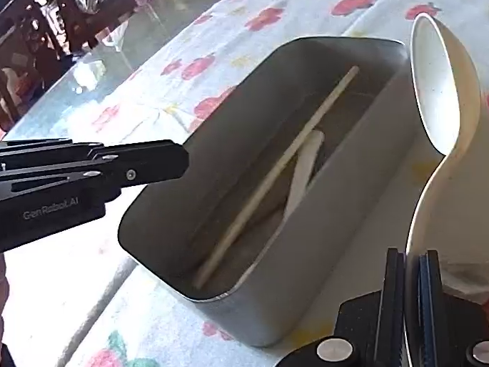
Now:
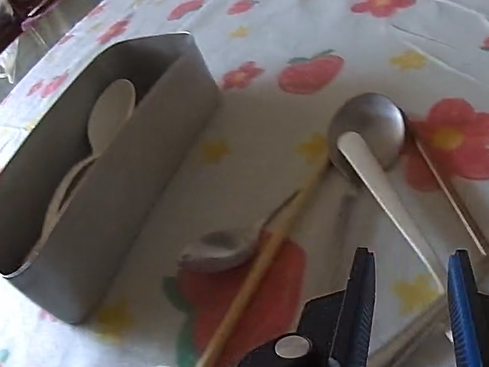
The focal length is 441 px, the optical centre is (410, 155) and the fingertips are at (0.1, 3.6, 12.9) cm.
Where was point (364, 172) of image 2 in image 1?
out of view
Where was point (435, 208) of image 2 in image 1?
out of view
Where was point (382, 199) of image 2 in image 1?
out of view
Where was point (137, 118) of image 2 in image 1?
[361, 132]
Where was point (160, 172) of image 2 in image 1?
[371, 189]
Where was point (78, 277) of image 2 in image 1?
[276, 297]
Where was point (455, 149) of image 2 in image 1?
out of view
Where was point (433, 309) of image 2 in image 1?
out of view
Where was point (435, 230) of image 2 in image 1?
out of view
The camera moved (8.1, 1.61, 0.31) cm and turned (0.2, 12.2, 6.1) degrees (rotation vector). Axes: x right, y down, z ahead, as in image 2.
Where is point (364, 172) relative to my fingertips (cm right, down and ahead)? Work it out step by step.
In image 1: out of view, so can't triangulate
Estimated depth ≈ 22.0 cm
Right of the camera = (x - centre x) · depth / focal length = (364 - 410) · 22.0 / 441 = -2.3 cm
Down from the camera = (y - centre y) · depth / focal length = (172 - 155) · 22.0 / 441 = 0.8 cm
Offset = (right, down, depth) - fingertips = (-2.3, 0.8, 22.0) - (0.1, 3.6, 12.9) = (-2.4, -2.8, 9.1) cm
Is that point where the fingertips would close? no
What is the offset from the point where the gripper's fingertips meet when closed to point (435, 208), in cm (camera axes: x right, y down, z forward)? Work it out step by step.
In image 1: out of view, so can't triangulate
Estimated depth ≈ 21.1 cm
Right of the camera = (x - centre x) · depth / focal length = (435 - 410) · 21.1 / 441 = 1.2 cm
Down from the camera = (y - centre y) · depth / focal length = (208 - 155) · 21.1 / 441 = 2.5 cm
Offset = (right, down, depth) - fingertips = (1.2, 2.5, 21.1) - (0.1, 3.6, 12.9) = (1.1, -1.1, 8.2) cm
Is that point where the fingertips would close? no
